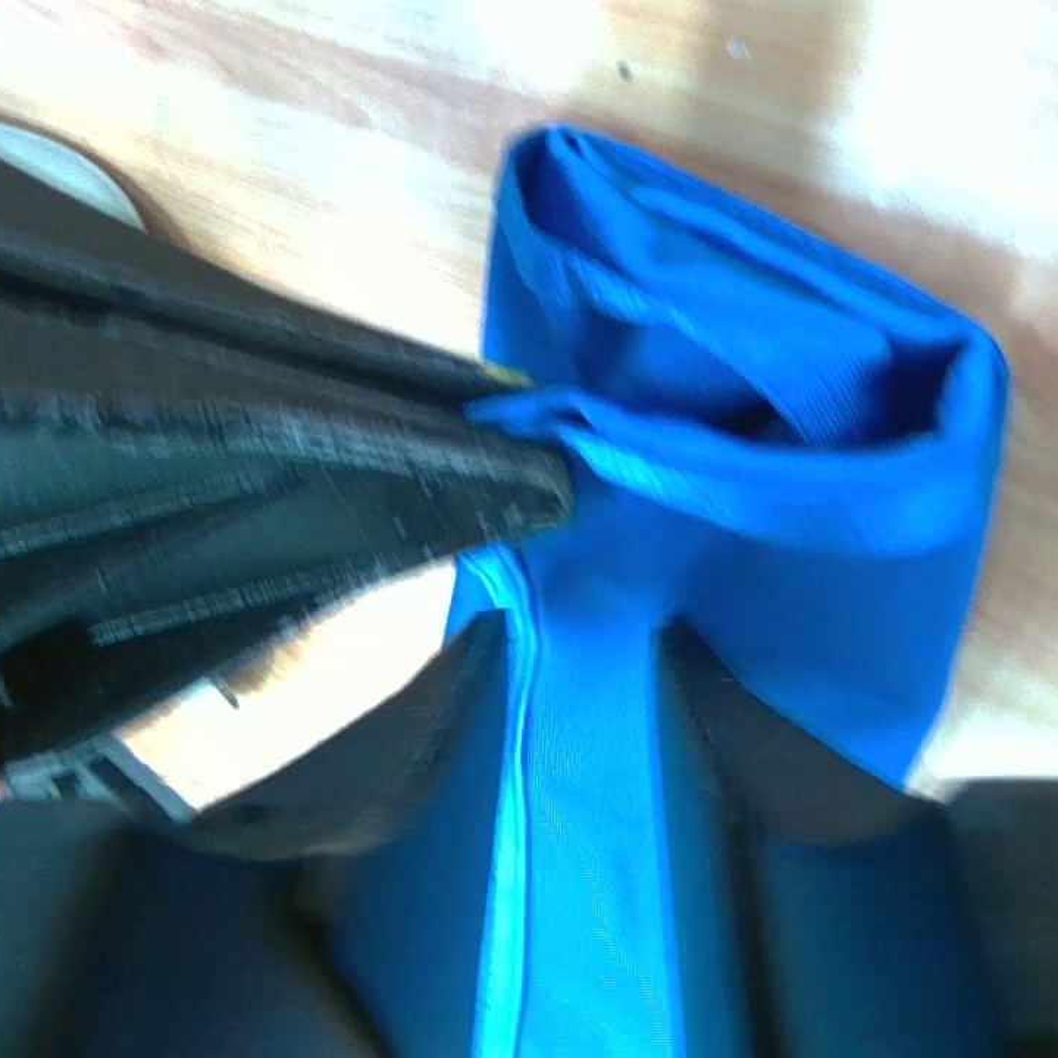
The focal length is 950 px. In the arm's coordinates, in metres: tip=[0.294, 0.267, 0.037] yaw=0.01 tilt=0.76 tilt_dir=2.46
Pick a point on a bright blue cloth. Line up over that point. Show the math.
Bright blue cloth: pixel (772, 398)
Going straight down, the gripper lands at: (589, 625)
Gap right in the picture ≈ 0.027 m
Gap up in the picture ≈ 0.042 m
Picture right, in the arm's axes = (cos(yaw), sin(yaw)) = (cos(0.01), sin(0.01)) = (1.000, 0.010)
Picture up, in the arm's axes = (-sin(yaw), cos(yaw)) = (-0.010, 1.000)
Move = gap right · picture right + gap up · picture up = 0.027 · (1.000, 0.010) + 0.042 · (-0.010, 1.000) = (0.027, 0.042) m
New position = tip + move = (0.294, 0.267) + (0.027, 0.042) = (0.321, 0.309) m
Length of the move = √(0.027² + 0.042²) = 0.050 m
Lined up before the move (within 0.02 m)? 0.050 ≥ 0.02, so no
